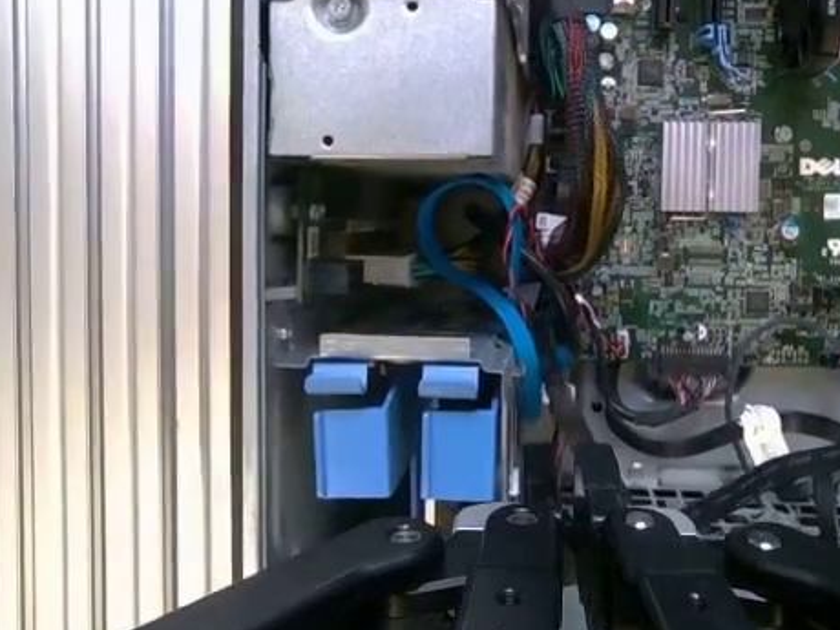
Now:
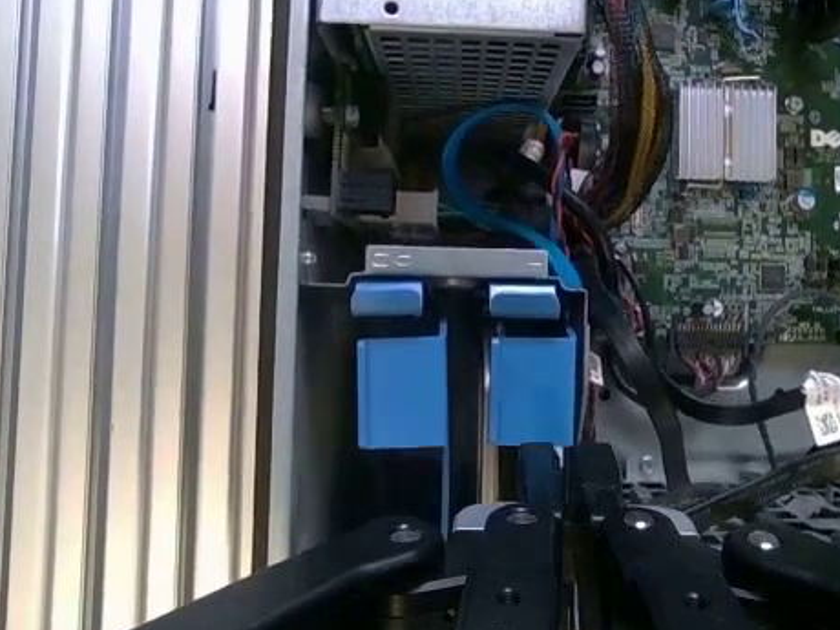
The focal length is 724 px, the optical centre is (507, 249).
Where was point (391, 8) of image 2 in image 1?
[328, 141]
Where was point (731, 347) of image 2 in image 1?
[712, 370]
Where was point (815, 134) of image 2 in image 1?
[804, 162]
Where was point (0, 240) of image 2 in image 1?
[80, 266]
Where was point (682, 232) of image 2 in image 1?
[667, 261]
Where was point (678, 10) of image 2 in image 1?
[667, 44]
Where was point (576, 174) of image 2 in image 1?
[550, 220]
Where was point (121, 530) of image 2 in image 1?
[188, 508]
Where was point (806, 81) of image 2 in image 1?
[797, 109]
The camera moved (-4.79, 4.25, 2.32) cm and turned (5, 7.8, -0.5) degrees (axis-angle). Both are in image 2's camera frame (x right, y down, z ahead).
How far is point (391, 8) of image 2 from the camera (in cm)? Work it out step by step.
Match in image 1: (328, 141)
Lens distortion: small
With the camera's turn undone = (328, 141) rotated by (-5, -7.8, 0.5) degrees = (222, 200)
Parallax in y = 200 − 8 = 192 px
Pixels from centre = 200 − 249 = -49 px
Depth = (focal length × move down − pixels from centre × move ahead) / parallax = (724 × 4.25 − (-49) × 2.32) / 192 = (3077 − (-113.68)) / 192 = 3190.68 / 192 = 16.6 cm
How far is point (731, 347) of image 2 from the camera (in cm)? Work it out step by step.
Match in image 1: (712, 370)
Lens distortion: small
With the camera's turn undone = (712, 370) rotated by (-5, -7.8, 0.5) degrees = (610, 433)
Parallax in x = 610 − 731 = -121 px
Pixels from centre = 610 − 507 = 103 px
Depth = (focal length × move right − pixels from centre × move ahead) / parallax = (724 × (-4.79) − 103 × 2.32) / (-121) = (-3467.96 − 238.96) / (-121) = -3706.92 / (-121) = 30.6 cm
